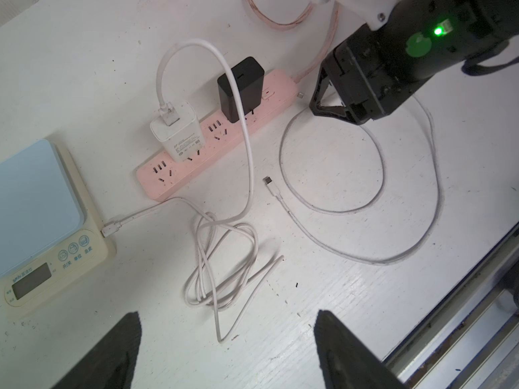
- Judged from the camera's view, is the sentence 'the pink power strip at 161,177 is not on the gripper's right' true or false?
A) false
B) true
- B)
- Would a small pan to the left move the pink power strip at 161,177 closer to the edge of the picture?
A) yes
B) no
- B)
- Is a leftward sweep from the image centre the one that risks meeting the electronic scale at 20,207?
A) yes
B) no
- A)
